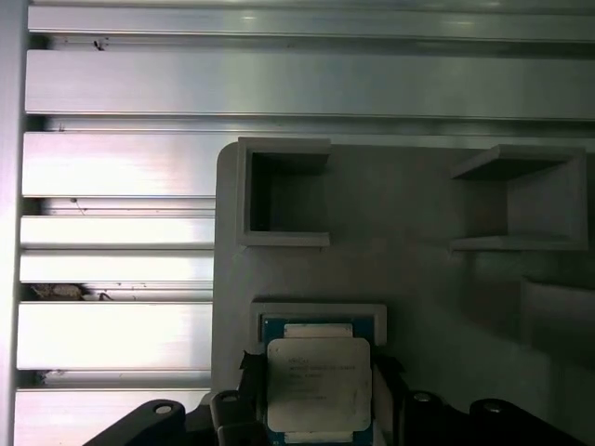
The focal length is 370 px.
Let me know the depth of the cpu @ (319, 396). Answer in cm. 15.1 centimeters.
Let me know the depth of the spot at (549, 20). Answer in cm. 18.1 centimeters.
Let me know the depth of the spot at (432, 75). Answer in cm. 17.8 centimeters.
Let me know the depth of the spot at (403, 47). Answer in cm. 18.0 centimeters.
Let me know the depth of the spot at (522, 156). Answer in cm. 13.4 centimeters.
